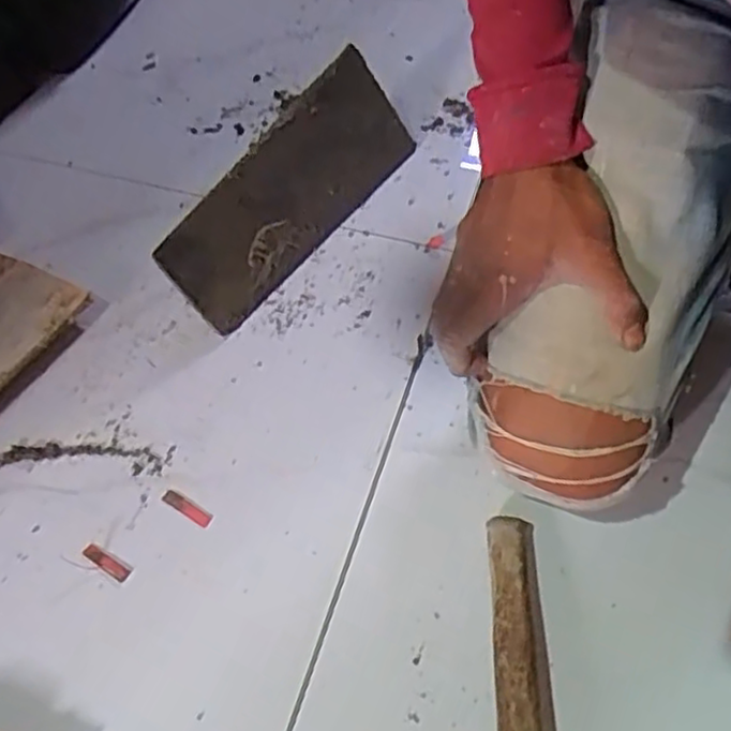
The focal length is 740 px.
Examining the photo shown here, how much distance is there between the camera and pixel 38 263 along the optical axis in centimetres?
66.7

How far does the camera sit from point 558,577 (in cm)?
50.9

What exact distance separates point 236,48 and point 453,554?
0.65 m

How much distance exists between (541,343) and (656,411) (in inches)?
3.27

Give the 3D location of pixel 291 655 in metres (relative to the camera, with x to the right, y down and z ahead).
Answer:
(-0.049, 0.190, 0.482)

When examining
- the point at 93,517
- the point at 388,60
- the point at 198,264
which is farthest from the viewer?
the point at 388,60

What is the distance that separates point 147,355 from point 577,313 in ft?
1.18

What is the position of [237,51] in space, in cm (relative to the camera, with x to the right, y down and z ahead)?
(-15.0, -36.6, 86.2)

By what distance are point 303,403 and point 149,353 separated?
145 mm

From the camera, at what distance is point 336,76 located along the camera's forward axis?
0.69 meters

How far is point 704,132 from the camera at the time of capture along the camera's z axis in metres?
0.44

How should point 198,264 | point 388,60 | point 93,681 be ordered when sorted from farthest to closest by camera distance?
1. point 388,60
2. point 198,264
3. point 93,681

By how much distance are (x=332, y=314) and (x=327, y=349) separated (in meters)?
0.04

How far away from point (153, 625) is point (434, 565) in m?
0.20

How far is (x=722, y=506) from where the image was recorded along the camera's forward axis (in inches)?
21.18

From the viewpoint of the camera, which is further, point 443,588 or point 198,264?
point 198,264

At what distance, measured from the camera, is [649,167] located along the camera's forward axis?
0.44 meters

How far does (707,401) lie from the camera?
23.03 inches

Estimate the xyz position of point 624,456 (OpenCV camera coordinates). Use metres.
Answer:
(0.157, 0.055, 0.448)

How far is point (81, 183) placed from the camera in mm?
739

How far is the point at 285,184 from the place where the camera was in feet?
2.15

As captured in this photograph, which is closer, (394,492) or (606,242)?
(606,242)

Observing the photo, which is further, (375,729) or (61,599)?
(61,599)
